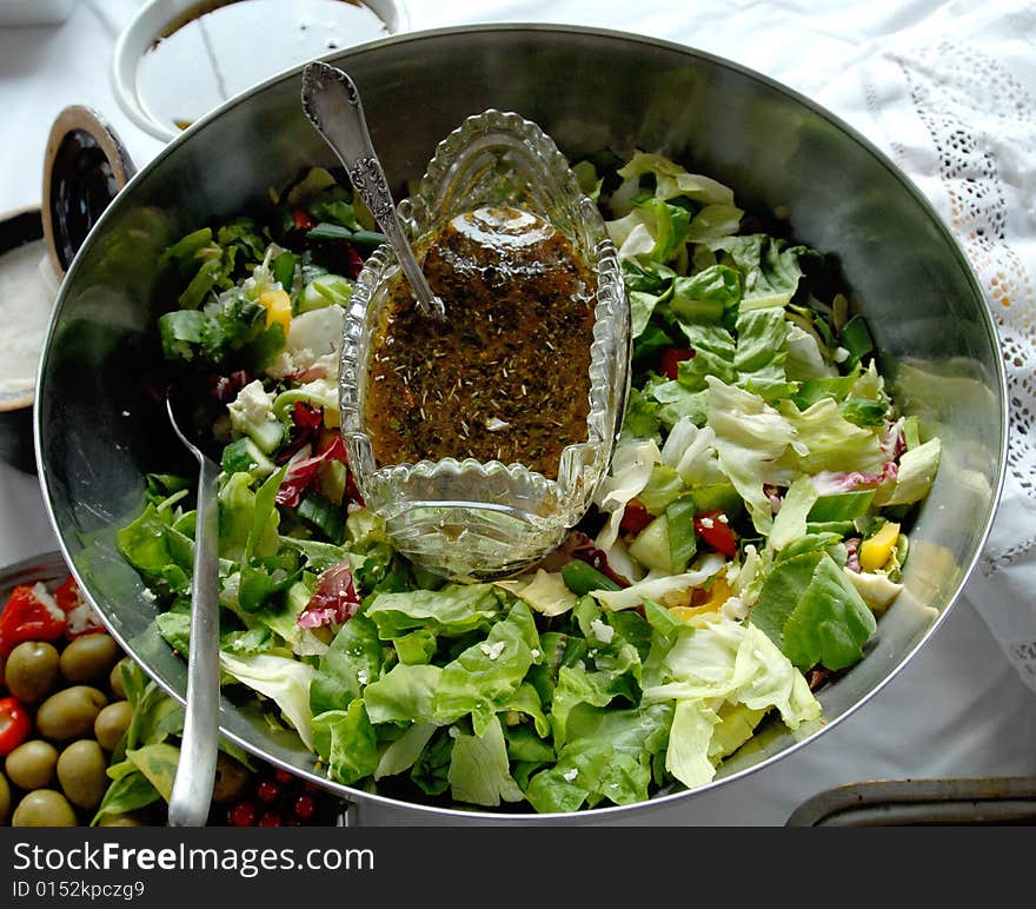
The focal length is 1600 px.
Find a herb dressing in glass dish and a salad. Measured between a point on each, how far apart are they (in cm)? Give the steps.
Herb dressing in glass dish: at (509, 382), depth ≈ 61.3 cm
Salad: at (630, 588), depth ≈ 60.9 cm
Difference across the image ≈ 9.1 cm
Depth difference = 61.3 − 60.9 = 0.4 cm
Total distance = √(difference across the image² + depth difference²) = √(9.1² + 0.4²) = 9.1 cm
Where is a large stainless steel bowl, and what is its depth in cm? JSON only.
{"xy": [579, 118], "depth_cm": 69.3}
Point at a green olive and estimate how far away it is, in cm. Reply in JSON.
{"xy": [70, 712], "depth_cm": 64.9}
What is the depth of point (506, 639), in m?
0.585
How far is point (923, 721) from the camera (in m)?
0.664
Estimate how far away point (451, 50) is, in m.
0.668
